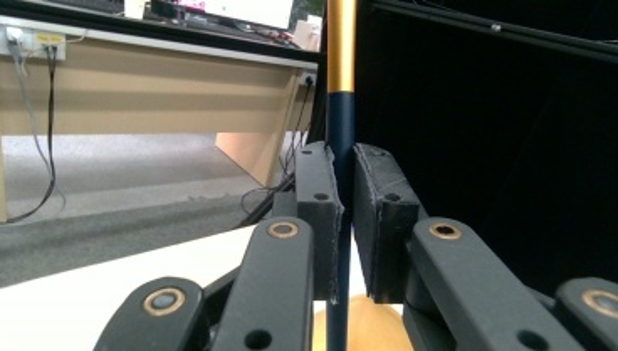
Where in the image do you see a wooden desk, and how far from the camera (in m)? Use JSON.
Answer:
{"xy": [141, 96], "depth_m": 1.422}

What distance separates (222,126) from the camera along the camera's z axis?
5.792ft

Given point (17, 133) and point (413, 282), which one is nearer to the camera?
point (413, 282)

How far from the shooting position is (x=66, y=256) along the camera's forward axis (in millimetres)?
1274

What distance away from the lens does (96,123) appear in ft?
4.44

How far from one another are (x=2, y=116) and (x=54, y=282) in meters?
1.16

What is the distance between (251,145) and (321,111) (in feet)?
2.61

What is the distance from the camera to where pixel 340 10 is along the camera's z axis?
90 millimetres

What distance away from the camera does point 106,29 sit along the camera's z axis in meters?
0.90

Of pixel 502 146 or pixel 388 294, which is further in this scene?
pixel 502 146

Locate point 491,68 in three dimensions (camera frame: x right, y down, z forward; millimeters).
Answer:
(559, -330, 1118)

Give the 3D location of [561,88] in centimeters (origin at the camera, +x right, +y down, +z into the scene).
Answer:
(69.0, -23.9, 99.4)

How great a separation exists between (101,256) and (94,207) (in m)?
0.32

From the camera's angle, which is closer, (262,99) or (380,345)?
(380,345)

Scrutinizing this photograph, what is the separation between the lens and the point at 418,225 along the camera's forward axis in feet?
0.24

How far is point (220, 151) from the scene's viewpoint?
7.784 feet

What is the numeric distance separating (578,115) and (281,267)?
1.18 m

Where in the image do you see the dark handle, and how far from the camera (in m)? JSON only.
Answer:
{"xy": [340, 151], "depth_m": 0.096}

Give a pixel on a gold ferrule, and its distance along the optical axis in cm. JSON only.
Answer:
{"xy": [340, 37], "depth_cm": 9.1}

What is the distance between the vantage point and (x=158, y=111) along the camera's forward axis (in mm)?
1500
